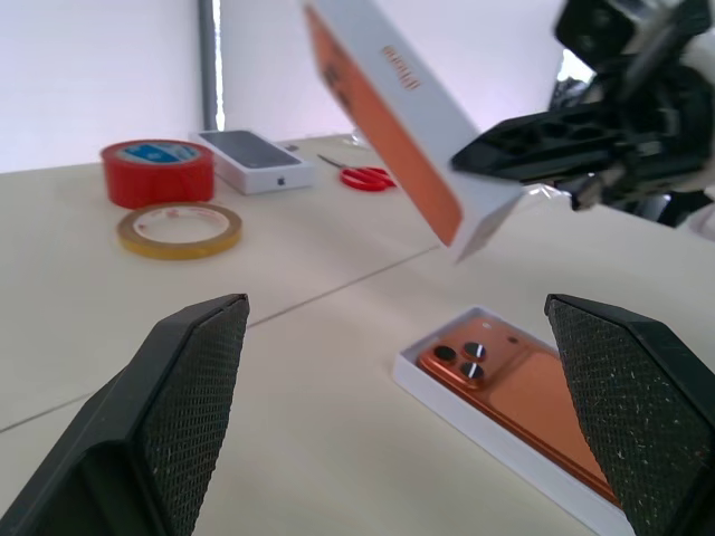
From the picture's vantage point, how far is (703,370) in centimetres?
6.5

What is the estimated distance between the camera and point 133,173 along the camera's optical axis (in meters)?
0.439

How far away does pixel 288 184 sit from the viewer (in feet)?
1.790

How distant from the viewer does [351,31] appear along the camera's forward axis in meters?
0.230

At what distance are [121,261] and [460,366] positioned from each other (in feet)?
0.920

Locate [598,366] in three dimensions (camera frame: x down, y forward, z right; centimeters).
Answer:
(1.8, 8.2, 4.5)

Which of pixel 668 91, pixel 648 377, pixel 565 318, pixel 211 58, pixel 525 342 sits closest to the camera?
pixel 648 377

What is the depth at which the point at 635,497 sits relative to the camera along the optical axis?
0.070 metres

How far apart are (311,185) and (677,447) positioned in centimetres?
53.3

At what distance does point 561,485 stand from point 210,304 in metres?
0.194

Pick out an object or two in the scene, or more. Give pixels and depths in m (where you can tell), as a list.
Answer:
- lid (390, 124): 0.235 m
- phone (525, 385)

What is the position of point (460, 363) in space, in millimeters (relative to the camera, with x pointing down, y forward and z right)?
(55, 258, 61)

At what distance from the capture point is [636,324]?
7.5 cm

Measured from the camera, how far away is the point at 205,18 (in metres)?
0.807

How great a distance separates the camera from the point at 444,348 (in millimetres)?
265

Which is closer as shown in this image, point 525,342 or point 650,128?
point 650,128

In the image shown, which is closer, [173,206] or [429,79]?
[429,79]

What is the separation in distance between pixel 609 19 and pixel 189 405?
25.1cm
